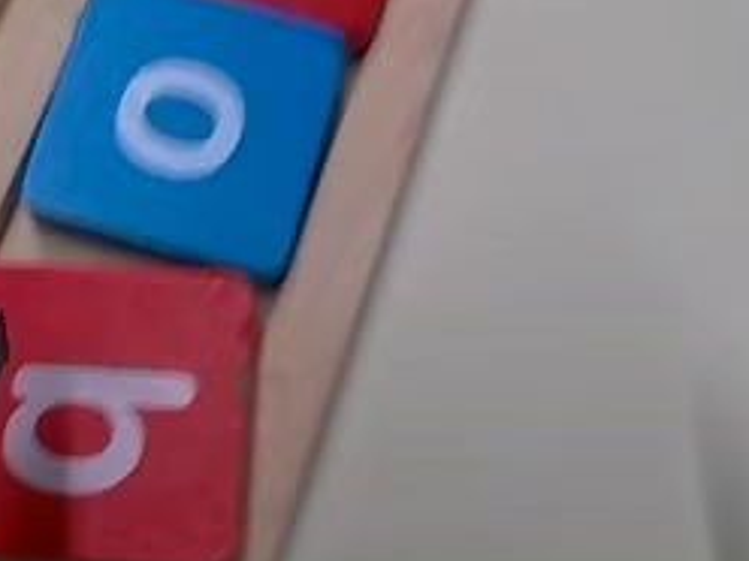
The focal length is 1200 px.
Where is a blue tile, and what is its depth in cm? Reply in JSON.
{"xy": [191, 113], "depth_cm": 13.6}
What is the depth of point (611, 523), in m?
0.134
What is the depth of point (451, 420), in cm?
13.5
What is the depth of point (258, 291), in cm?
13.3
